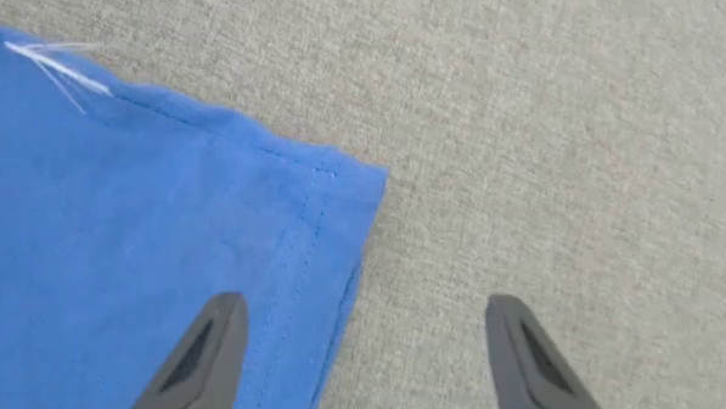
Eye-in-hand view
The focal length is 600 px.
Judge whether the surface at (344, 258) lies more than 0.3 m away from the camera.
no
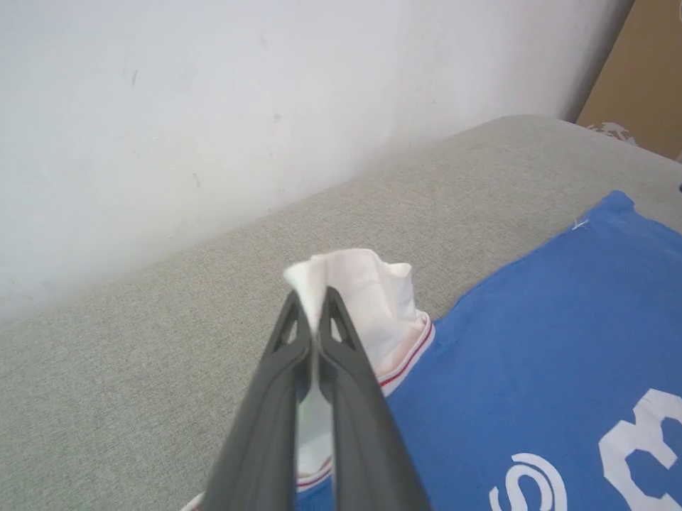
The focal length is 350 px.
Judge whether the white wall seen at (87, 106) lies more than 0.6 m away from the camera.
no
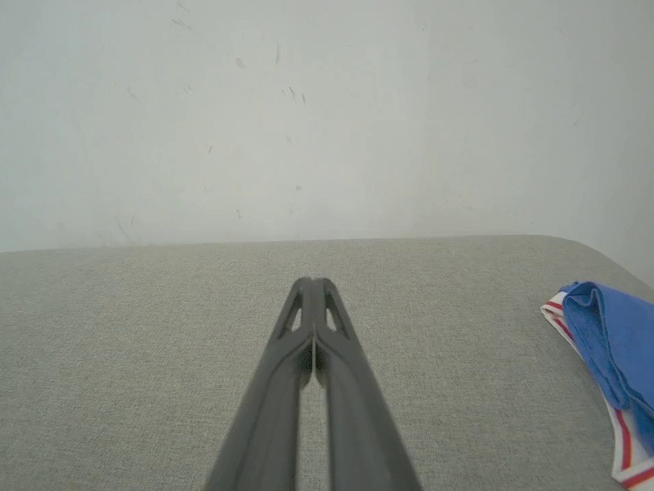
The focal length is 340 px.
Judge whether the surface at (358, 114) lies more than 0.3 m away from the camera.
yes
